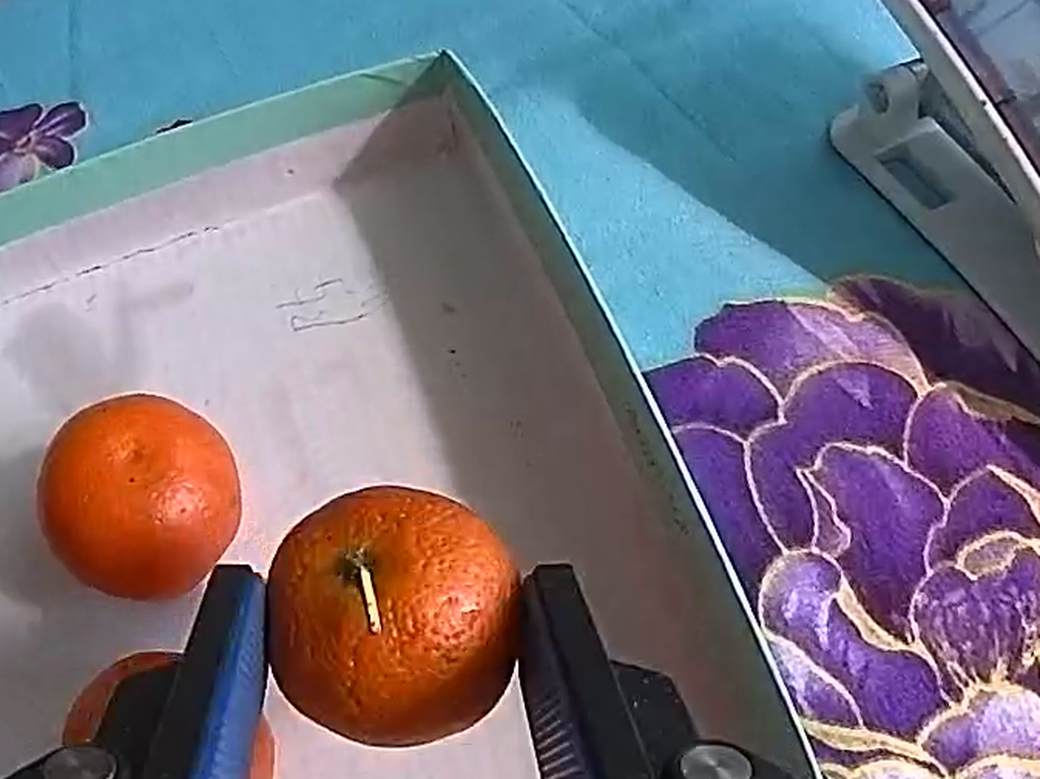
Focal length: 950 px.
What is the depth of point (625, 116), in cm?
23.2
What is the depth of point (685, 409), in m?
0.181
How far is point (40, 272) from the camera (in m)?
0.233
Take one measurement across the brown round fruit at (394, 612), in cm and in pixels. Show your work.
True size ≈ 3.4 cm
Edge pixels: (394, 486), (394, 745)
Apparent size = 745 - 486 = 259 px
